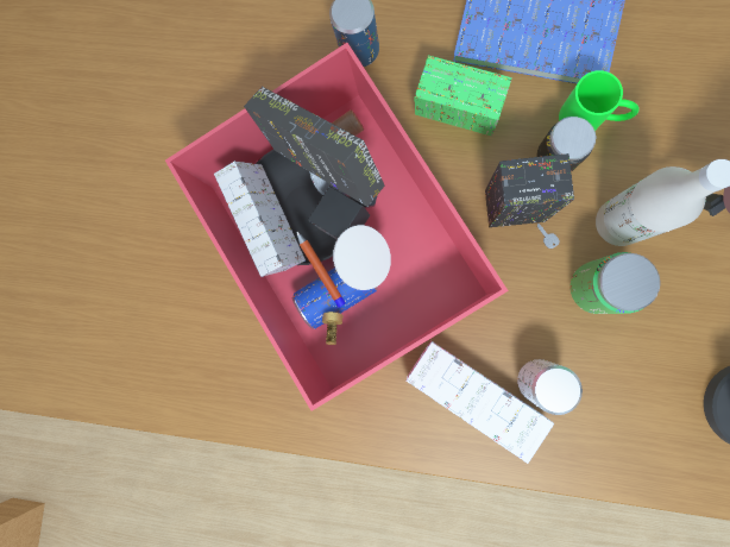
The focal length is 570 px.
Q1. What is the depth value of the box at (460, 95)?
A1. 33.8in

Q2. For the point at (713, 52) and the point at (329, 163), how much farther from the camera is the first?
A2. 7.7in

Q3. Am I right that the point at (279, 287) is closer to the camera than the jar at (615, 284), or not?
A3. no

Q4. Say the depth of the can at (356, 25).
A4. 32.9in

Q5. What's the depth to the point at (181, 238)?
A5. 37.9in

